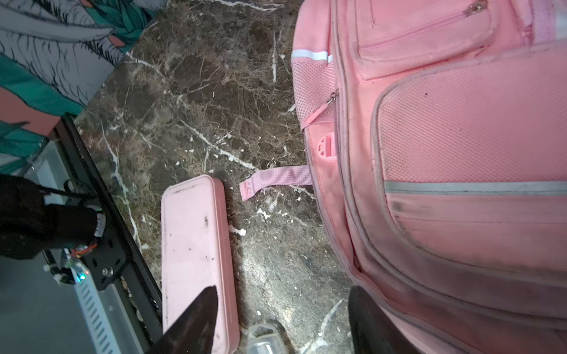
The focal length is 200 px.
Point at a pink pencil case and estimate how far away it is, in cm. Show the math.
Location: (195, 242)
Endpoints: (161, 270), (231, 262)
Size in pixels = √((231 − 161)² + (270 − 262)²) = 70 px
True size ≈ 9.2 cm
Distance from the camera = focal length × true size ÷ size in pixels = 200 × 9.2 ÷ 70 = 26.3 cm
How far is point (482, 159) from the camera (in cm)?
14.1
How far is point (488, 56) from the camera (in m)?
0.15
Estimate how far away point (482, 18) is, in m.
0.16
